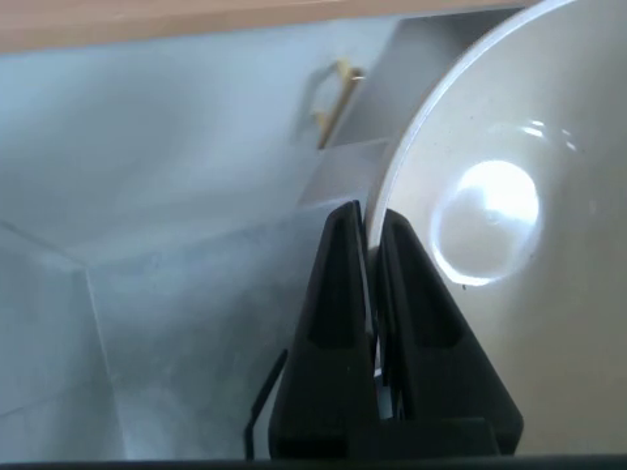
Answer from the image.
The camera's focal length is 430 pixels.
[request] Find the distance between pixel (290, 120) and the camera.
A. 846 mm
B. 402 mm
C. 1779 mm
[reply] B
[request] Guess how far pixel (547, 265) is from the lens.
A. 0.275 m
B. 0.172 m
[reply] B
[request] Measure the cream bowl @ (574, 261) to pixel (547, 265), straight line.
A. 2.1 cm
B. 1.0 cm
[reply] B
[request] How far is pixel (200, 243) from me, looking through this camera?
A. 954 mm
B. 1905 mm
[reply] A
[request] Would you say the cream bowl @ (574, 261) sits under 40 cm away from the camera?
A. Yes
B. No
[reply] A
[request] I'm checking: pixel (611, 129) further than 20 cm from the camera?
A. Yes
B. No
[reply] B
